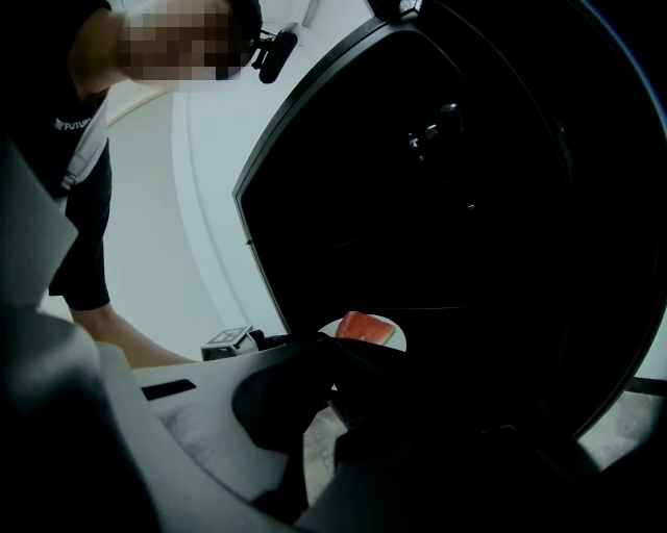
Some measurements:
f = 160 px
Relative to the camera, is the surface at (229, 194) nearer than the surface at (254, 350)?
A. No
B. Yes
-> A
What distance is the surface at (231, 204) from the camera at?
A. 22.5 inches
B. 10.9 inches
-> A
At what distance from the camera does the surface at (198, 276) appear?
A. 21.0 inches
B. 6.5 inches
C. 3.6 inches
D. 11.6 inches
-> A
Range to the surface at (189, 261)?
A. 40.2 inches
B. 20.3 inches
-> B
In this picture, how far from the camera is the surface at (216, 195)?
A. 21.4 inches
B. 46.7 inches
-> A
